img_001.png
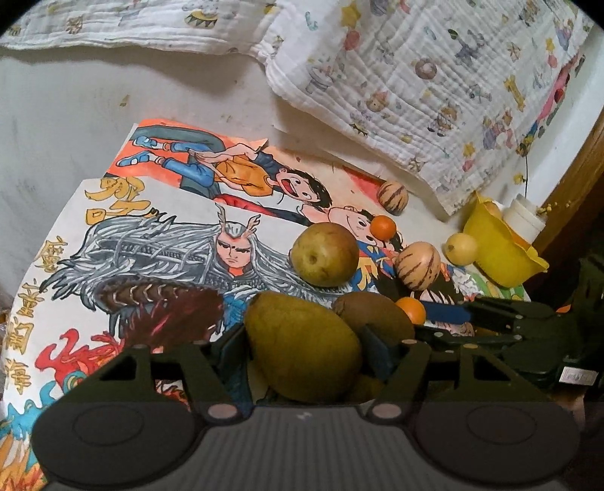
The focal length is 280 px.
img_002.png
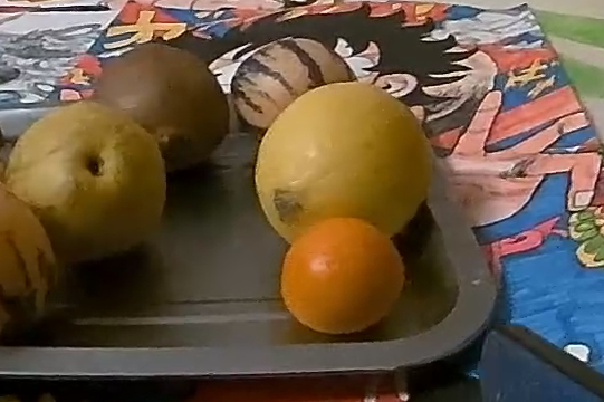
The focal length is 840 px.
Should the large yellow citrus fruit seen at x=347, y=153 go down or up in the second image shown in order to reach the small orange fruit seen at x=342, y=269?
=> Down.
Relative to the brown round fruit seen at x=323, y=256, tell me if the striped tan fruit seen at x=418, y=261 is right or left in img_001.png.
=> Right.
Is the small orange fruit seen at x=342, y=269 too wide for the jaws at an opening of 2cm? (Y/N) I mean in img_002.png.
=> Y.
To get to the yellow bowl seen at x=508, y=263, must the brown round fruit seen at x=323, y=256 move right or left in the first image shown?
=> Right.
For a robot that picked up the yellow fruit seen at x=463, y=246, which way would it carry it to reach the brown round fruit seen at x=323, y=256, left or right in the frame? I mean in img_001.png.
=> Left.
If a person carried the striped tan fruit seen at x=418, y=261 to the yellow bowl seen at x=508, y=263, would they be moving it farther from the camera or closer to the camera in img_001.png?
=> Farther.
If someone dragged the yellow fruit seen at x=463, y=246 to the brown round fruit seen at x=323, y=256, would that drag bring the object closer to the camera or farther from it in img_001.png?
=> Closer.
